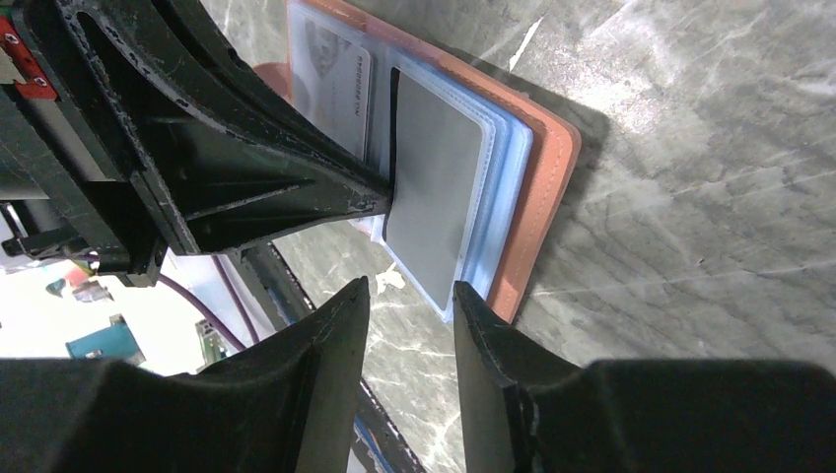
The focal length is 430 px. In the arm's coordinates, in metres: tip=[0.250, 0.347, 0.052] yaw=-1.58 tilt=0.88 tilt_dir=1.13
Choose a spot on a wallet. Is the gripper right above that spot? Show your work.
Wallet: at (428, 112)
Going straight down, the gripper lands at: (458, 261)
Error right in the image: about -0.018 m
Error up in the image: about 0.053 m
Image right, in the arm's axes = (cos(yaw), sin(yaw)) = (cos(-1.58), sin(-1.58)) = (-0.009, -1.000)
Image up, in the arm's axes = (-sin(yaw), cos(yaw)) = (1.000, -0.009)
Move = error right * image right + error up * image up = -0.018 * (-0.009, -1.000) + 0.053 * (1.000, -0.009) = (0.053, 0.018) m
New position = tip + move = (0.250, 0.347) + (0.053, 0.018) = (0.303, 0.365) m
Length of the move = sqrt(0.053^2 + 0.018^2) = 0.056 m
Lined up (within 0.02 m)? 0.056 >= 0.02, so no
